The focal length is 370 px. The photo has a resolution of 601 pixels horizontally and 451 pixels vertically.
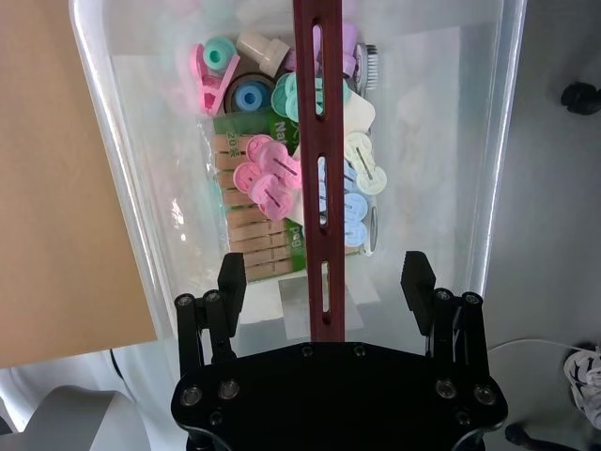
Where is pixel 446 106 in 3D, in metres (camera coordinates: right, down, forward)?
(0.133, -0.107, 0.330)

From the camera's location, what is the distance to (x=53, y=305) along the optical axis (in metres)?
0.414

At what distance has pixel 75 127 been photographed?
0.348 metres

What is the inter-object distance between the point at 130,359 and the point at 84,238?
1.045 feet

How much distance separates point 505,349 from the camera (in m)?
1.204

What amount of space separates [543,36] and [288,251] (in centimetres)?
82.5

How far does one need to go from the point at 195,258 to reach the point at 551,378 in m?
1.416

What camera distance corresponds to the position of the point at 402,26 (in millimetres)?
303

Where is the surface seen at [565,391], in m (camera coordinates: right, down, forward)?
(0.953, 0.590, 1.302)

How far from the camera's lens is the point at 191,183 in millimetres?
356

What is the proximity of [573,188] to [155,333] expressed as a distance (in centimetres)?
107.5

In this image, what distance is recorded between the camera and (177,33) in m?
0.296

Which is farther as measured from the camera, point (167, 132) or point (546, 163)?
point (546, 163)

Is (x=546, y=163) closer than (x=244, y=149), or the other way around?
(x=244, y=149)

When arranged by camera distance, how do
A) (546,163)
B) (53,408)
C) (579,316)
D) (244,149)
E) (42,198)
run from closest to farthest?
(244,149) < (42,198) < (53,408) < (546,163) < (579,316)

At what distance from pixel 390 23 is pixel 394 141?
9.9cm

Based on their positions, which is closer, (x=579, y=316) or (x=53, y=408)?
(x=53, y=408)

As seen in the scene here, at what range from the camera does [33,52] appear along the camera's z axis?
1.043 feet

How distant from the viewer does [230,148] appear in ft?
0.994

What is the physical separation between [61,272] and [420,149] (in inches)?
15.60

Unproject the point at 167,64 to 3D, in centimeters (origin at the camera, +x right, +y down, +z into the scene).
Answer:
(-11.0, -13.6, 30.8)

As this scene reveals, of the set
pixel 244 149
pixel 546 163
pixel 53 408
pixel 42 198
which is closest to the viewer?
pixel 244 149

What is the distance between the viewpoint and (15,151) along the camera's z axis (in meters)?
0.348
